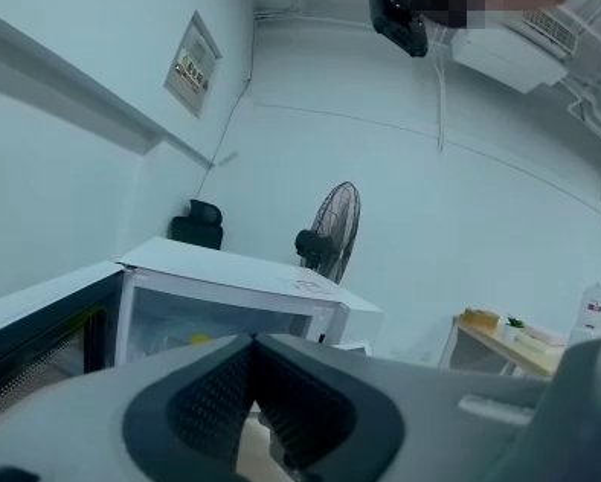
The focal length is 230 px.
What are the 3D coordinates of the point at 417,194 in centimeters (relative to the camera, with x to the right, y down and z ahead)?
(93.1, -35.2, 178.4)

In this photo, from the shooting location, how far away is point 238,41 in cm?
145.2

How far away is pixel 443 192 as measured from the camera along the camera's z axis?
5.856 ft

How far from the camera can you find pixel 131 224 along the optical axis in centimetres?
106.9

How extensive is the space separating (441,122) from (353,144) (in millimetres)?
818

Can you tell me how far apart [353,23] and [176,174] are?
6.673 feet

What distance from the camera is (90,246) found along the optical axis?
85.0 centimetres

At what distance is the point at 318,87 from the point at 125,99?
1569 millimetres

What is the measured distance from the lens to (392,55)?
5.654 feet

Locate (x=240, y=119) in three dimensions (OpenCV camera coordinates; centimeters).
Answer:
(-47.7, -103.5, 175.1)

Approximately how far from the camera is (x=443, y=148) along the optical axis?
177.0cm

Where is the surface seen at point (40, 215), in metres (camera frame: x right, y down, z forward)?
(-1.002, -0.085, 0.542)

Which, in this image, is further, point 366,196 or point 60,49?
point 366,196

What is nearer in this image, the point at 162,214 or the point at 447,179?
the point at 162,214

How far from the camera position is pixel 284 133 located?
5.857ft

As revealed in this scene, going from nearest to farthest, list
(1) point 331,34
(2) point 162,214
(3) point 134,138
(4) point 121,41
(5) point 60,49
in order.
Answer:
(5) point 60,49
(4) point 121,41
(3) point 134,138
(2) point 162,214
(1) point 331,34

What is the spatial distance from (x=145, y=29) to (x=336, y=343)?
52.40 inches

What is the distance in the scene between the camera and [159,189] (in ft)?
3.891

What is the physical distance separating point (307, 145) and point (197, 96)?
3.009 feet

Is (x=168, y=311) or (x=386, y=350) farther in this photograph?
(x=386, y=350)

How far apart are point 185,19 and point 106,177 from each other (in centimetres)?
98.4

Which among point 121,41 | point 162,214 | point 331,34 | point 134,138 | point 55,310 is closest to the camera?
point 55,310

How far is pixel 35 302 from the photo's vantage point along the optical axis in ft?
0.314
